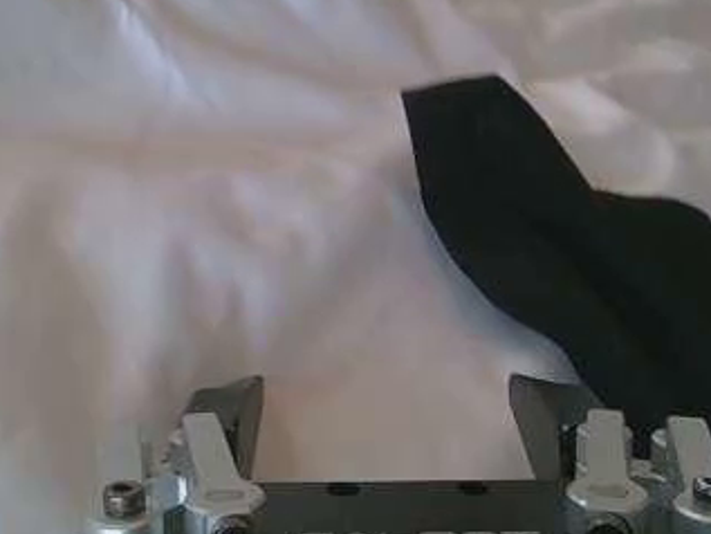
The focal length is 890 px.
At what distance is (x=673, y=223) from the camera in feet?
1.166

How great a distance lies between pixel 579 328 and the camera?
27.4 centimetres

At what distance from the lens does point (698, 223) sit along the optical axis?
0.366 metres

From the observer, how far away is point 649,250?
33.3 cm

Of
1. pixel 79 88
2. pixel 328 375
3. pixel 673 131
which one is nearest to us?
pixel 328 375

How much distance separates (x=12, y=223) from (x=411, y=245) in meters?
0.122

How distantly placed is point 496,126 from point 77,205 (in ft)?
0.473

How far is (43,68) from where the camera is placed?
264 mm

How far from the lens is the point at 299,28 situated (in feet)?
1.161

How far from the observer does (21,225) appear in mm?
214

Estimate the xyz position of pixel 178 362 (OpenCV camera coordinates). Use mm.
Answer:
(-41, 22, 204)

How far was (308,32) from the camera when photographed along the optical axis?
0.357 m

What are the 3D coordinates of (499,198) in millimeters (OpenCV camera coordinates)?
(48, -23, 295)

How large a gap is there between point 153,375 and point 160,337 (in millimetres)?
11

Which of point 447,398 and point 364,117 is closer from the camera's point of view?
point 447,398

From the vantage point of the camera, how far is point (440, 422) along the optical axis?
0.760 ft

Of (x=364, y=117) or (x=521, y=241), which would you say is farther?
(x=364, y=117)

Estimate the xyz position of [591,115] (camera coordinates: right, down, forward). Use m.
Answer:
(0.113, -0.073, 0.421)

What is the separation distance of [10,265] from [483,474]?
0.404ft

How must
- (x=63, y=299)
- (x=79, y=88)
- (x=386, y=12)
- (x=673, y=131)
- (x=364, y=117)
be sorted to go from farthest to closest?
(x=673, y=131), (x=386, y=12), (x=364, y=117), (x=79, y=88), (x=63, y=299)

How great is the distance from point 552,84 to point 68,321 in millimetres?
336

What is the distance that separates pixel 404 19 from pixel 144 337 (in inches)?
10.32

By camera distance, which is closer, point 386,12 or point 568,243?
point 568,243
